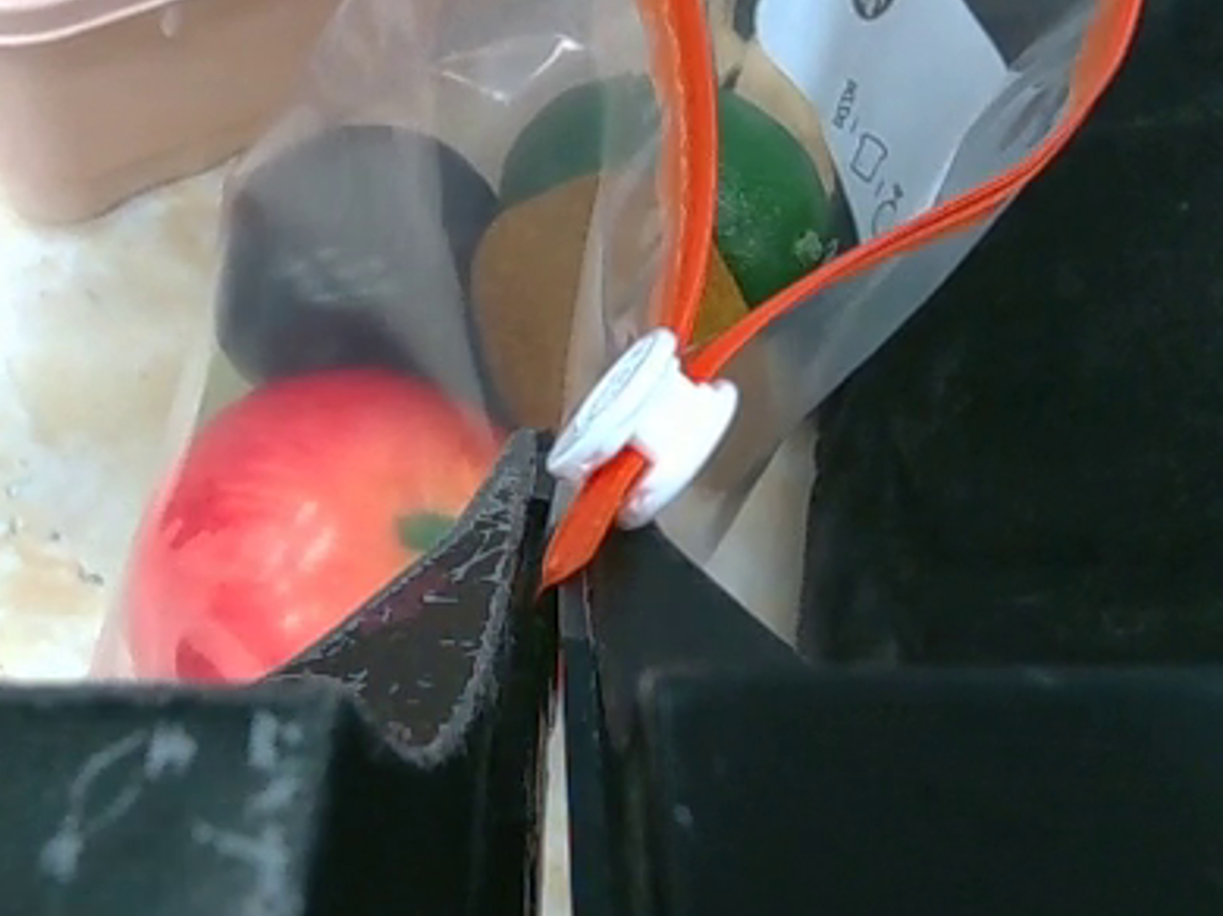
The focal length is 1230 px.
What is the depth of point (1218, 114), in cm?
28.1
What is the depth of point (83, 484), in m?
0.332
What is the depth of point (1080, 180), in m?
0.294
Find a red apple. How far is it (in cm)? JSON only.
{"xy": [296, 512], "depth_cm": 21.0}
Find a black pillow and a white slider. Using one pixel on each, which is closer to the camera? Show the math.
Black pillow: at (1221, 308), depth ≈ 26.4 cm
White slider: at (641, 418), depth ≈ 10.6 cm
Depths: 10.6 < 26.4
Closer: white slider
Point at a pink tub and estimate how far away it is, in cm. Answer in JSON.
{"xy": [123, 105], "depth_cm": 29.2}
